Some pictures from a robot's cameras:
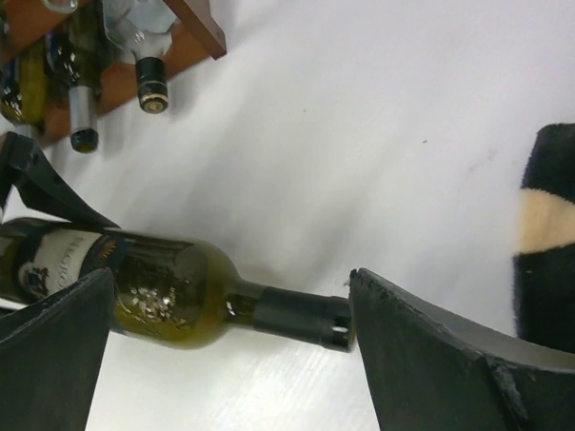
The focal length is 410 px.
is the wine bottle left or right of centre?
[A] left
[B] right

A

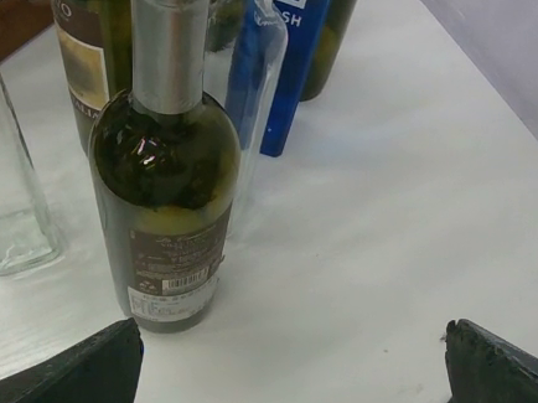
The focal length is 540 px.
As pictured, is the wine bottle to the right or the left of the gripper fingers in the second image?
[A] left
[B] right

A

